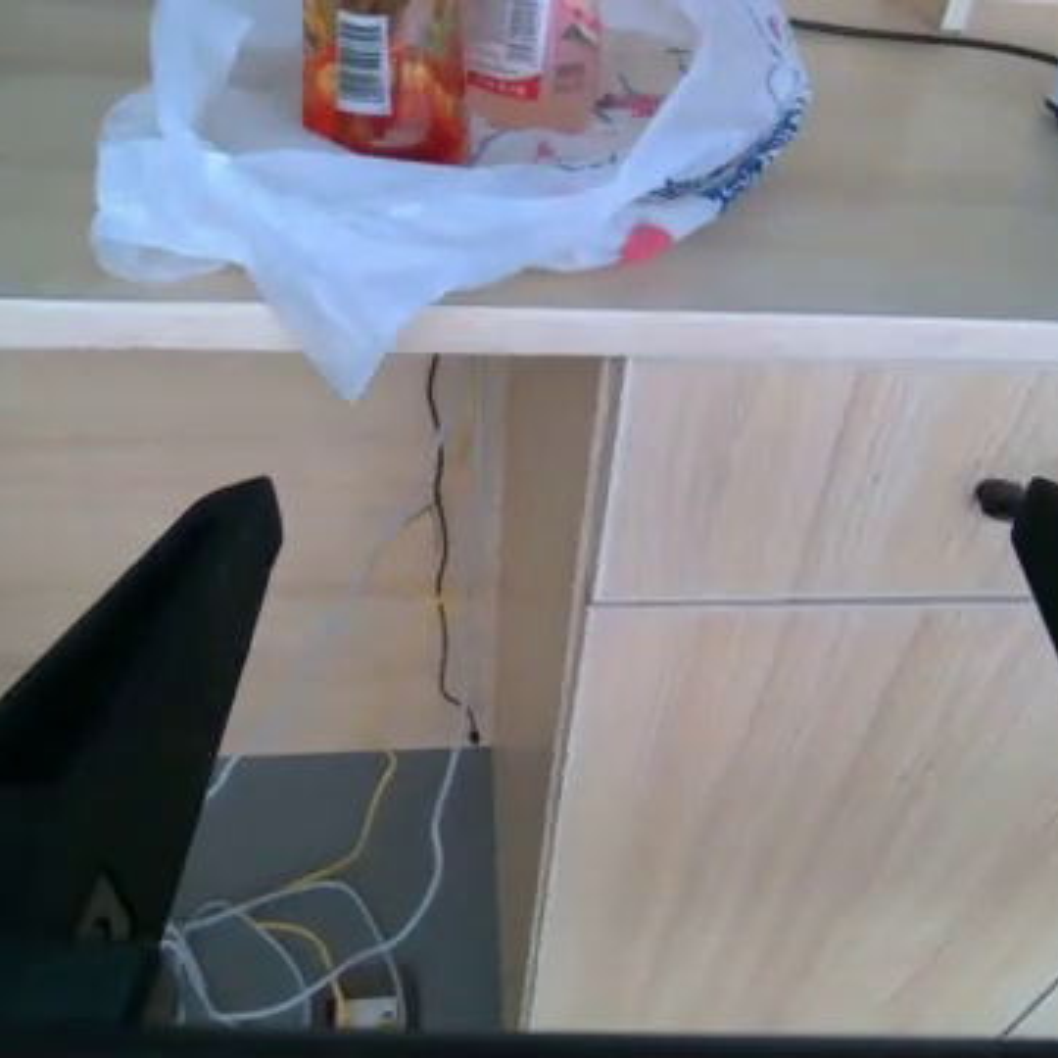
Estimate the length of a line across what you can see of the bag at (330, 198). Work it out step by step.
Physical span ~ 22.1 cm
Edges: (98, 198), (736, 198)
Span in the image = 736 - 98 = 638 px
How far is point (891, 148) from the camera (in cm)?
47.6
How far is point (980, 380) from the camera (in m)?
0.38
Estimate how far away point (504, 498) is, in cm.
88.1
